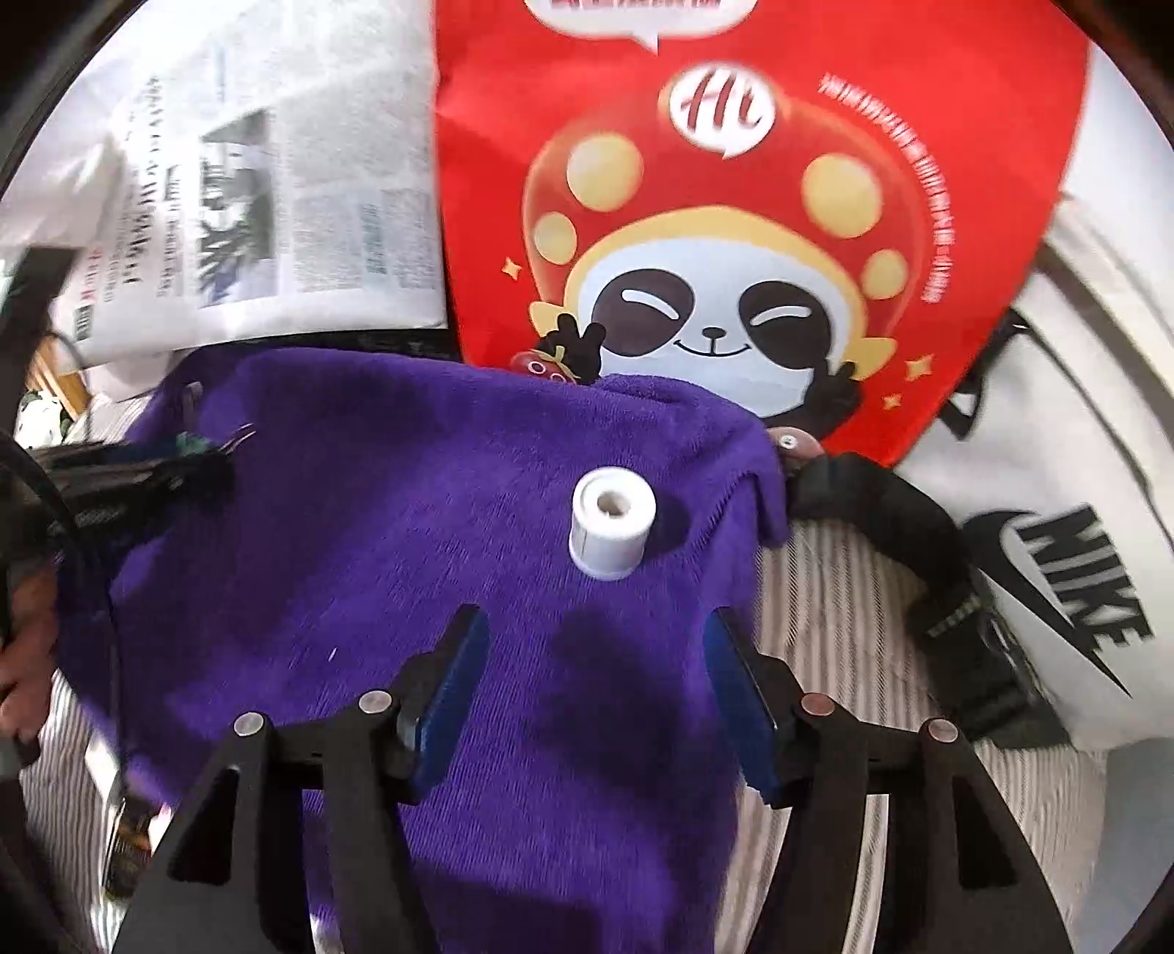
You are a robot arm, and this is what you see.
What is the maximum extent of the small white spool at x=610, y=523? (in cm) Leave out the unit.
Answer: 4.2
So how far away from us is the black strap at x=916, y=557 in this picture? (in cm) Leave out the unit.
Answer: 17.6
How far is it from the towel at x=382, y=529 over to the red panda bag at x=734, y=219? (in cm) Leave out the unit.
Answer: 17.9
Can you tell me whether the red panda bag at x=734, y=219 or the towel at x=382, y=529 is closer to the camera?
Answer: red panda bag
